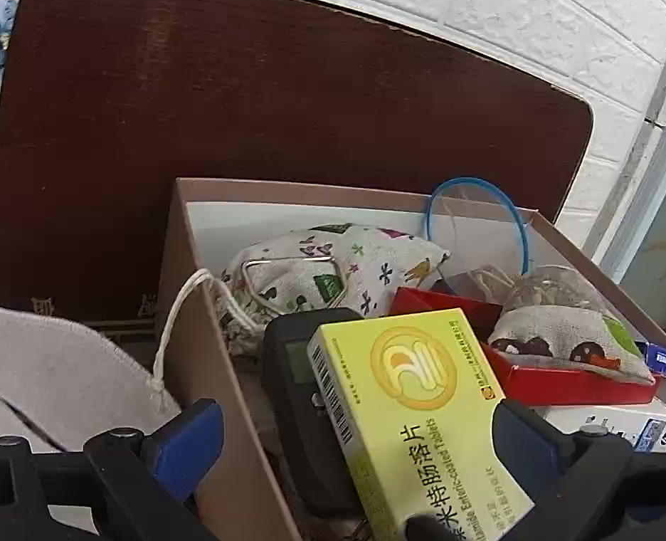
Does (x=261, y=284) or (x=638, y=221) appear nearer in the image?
(x=261, y=284)

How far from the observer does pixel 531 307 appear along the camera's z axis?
24.5 centimetres

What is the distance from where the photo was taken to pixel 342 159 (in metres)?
0.35

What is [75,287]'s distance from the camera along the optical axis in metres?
0.31

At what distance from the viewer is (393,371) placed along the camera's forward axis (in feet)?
0.61

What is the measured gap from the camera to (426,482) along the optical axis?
16.3 centimetres

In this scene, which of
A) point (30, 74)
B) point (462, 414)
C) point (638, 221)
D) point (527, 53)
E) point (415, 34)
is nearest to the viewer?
point (462, 414)

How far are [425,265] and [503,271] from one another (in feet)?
0.19

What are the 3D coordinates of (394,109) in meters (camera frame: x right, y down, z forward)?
(0.041, -0.110, 0.349)

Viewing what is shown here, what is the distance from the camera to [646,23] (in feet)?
1.61

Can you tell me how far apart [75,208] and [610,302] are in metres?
0.37

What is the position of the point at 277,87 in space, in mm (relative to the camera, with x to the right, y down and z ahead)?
(-34, -109, 302)

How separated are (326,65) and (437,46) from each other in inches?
3.36

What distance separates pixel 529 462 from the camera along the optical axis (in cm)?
11.5

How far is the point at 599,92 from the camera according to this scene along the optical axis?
51.5 cm

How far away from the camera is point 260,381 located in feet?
0.73

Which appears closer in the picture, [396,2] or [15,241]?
[15,241]

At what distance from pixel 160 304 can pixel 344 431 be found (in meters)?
0.18

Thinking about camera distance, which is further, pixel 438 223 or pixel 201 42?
pixel 438 223

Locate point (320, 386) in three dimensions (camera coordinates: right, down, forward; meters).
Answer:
(-0.005, 0.043, 0.193)

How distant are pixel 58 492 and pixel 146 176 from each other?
238mm

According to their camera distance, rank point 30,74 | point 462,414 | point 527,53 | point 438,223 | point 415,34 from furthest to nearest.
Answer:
point 527,53 → point 438,223 → point 415,34 → point 30,74 → point 462,414

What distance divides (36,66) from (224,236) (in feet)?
0.49
